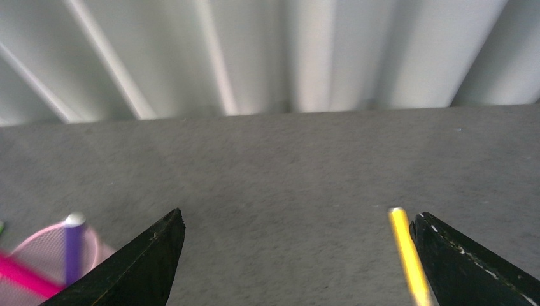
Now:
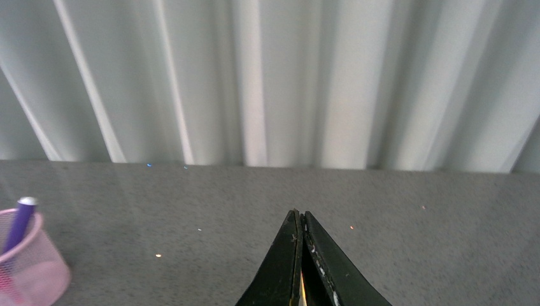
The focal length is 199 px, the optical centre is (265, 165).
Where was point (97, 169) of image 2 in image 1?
[127, 131]
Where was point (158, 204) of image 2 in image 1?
[211, 172]
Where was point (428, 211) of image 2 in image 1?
out of view
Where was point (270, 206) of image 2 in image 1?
[345, 169]
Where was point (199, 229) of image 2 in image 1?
[269, 201]
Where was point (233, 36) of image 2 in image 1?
out of view
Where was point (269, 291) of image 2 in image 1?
on the gripper
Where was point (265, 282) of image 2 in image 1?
on the gripper
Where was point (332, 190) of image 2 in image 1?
[416, 143]
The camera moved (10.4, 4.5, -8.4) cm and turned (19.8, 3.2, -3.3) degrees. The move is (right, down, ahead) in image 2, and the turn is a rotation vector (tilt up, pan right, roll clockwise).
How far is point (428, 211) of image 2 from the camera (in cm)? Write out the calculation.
Match in image 1: out of view, so can't triangulate
Depth: about 38.9 cm
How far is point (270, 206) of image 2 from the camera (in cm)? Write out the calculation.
Match in image 1: (345, 169)
Lens distortion: small
Without the rotation = (345, 169) rotated by (-19.8, -3.2, 3.3) degrees = (335, 245)
Shift in x = 335 - 270 = 65 px
Pixels from centre = 335 - 265 = 70 px
Depth = (focal length * move right - pixels from centre * move ahead) / shift = (199 * 10.4 - 70 * (-8.4)) / 65 = (2069.6 - (-588)) / 65 = 2657.6 / 65 = 40.9 cm
